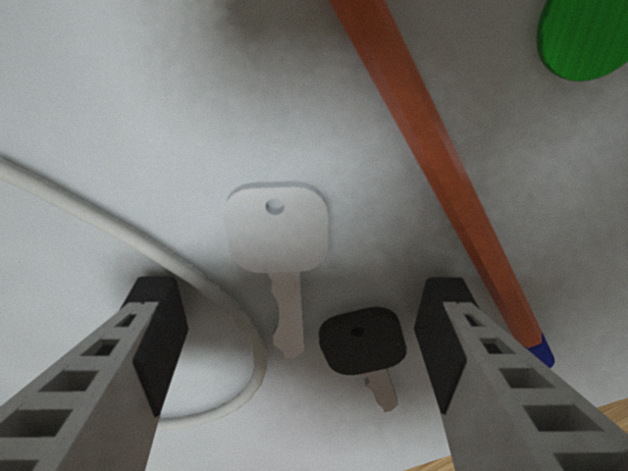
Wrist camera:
<question>Please tell me the depth of the key near (x=279, y=245) as seen from the camera.
Options: 3 inches | 1 inch | 2 inches</question>
<answer>3 inches</answer>
<question>Please tell me the depth of the pencil near (x=439, y=160) as seen from the camera.
Options: 2 inches | 1 inch | 3 inches</question>
<answer>3 inches</answer>
<question>Please tell me the depth of the spot at (x=422, y=447) as seen from the camera.
Options: 27 inches | 12 inches | 59 inches | 6 inches</question>
<answer>6 inches</answer>
<question>Please tell me the depth of the spot at (x=76, y=331) as seen from the camera.
Options: 2 inches | 3 inches | 4 inches | 6 inches</question>
<answer>4 inches</answer>
<question>Please tell me the depth of the spot at (x=191, y=164) as seen from the camera.
Options: 3 inches | 1 inch</question>
<answer>3 inches</answer>
<question>Please tell me the depth of the spot at (x=31, y=275) as seen from the camera.
Options: 9 inches | 4 inches | 13 inches | 6 inches</question>
<answer>4 inches</answer>
<question>in the picture how much farther away the spot at (x=266, y=351) is than the coin near (x=583, y=37)
Options: 2 inches | 4 inches</question>
<answer>2 inches</answer>
